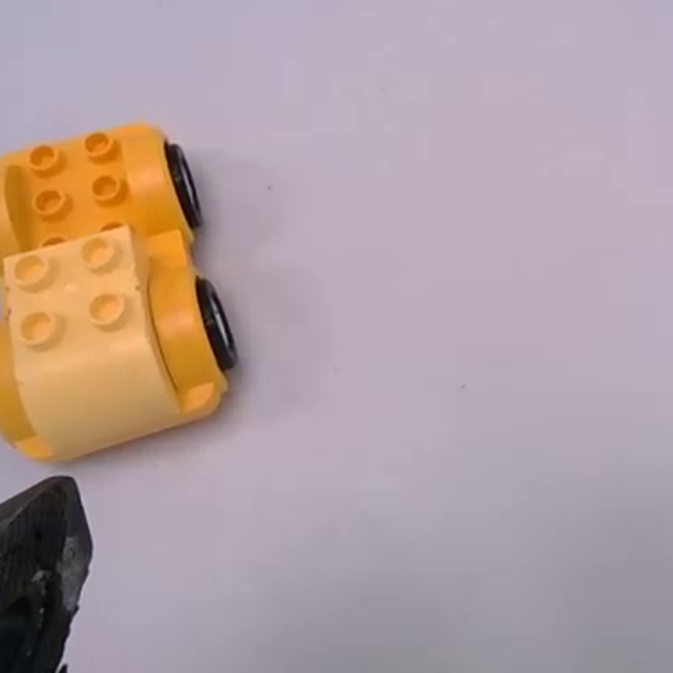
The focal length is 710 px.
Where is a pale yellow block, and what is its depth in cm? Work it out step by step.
Pixel: (96, 389)
Edge pixels: (65, 243), (109, 443)
Apparent size = √((109 - 65)² + (443 - 243)²) = 205 px
True size ≈ 5.2 cm
Distance = focal length · true size / apparent size = 710 · 5.2 / 205 = 18.0 cm
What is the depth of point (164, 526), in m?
0.19
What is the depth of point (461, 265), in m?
0.23
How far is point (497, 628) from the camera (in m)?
0.18
